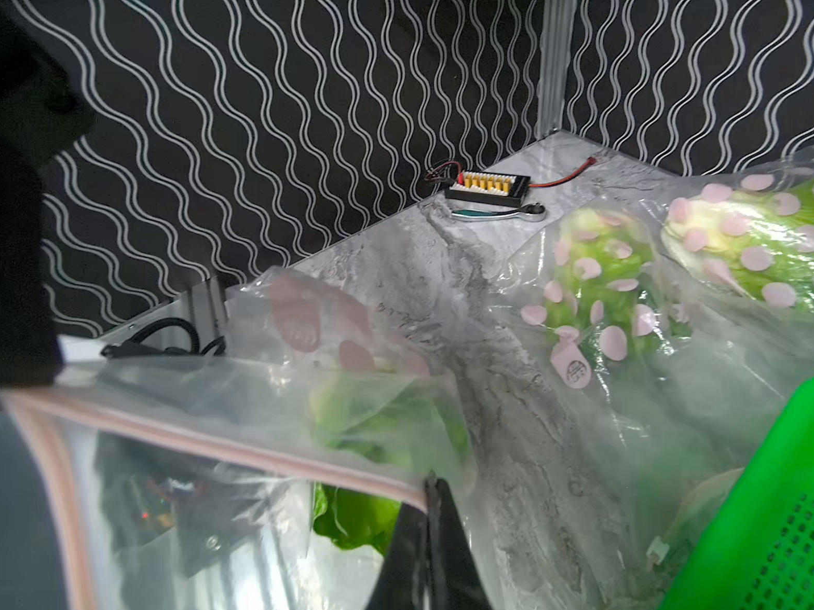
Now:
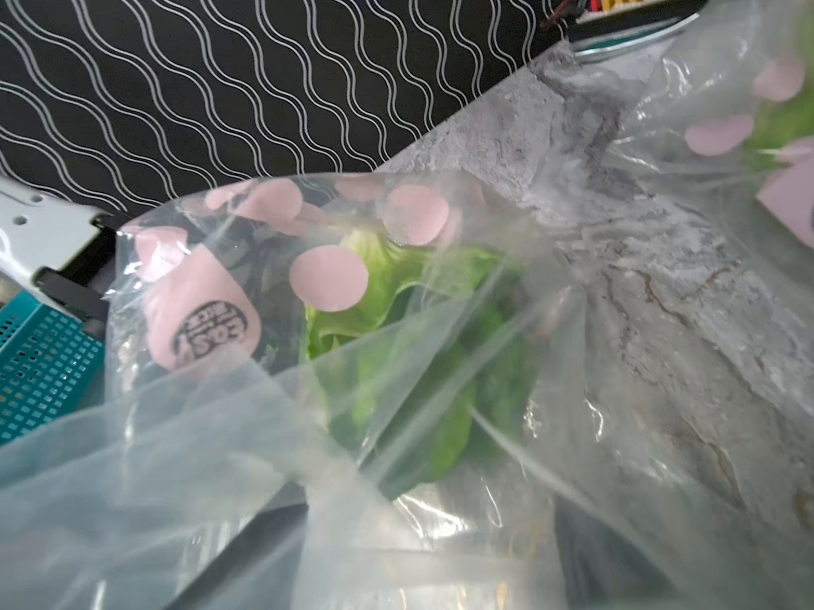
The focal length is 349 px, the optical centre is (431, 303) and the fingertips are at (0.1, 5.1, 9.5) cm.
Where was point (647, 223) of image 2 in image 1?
[502, 344]
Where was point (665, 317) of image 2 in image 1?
[515, 400]
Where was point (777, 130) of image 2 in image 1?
[554, 318]
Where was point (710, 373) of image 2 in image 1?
[536, 430]
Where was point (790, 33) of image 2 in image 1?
[556, 271]
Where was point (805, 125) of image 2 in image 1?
[563, 318]
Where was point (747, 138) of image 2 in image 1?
[544, 320]
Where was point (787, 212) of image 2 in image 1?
[559, 369]
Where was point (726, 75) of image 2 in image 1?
[534, 280]
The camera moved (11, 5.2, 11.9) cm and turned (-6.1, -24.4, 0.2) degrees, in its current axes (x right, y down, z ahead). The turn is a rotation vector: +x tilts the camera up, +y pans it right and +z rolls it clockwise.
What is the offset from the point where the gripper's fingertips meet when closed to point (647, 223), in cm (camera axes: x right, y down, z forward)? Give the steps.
Same point in image 1: (502, 344)
Lens distortion: small, but non-square pixels can throw off triangulation
Depth by eye ≈ 22.7 cm
Right of the camera ≈ 14.0 cm
Down from the camera ≈ -4.9 cm
Offset = (right, down, depth) − fingertips = (14.0, -4.9, 22.7) − (0.1, 5.1, 9.5) = (13.9, -10.0, 13.2) cm
Between the fingers? no
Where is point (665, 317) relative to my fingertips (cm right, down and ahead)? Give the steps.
Same point in image 1: (515, 400)
Lens distortion: small, but non-square pixels can throw off triangulation
Depth by eye ≈ 18.9 cm
Right of the camera = (x − centre x) × depth / focal length = (665 − 431) × 18.9 / 349 = 12.7 cm
Down from the camera = (y − centre y) × depth / focal length = (317 − 303) × 18.9 / 349 = 0.8 cm
Offset = (right, down, depth) − fingertips = (12.7, 0.8, 18.9) − (0.1, 5.1, 9.5) = (12.6, -4.3, 9.4) cm
Between the fingers? no
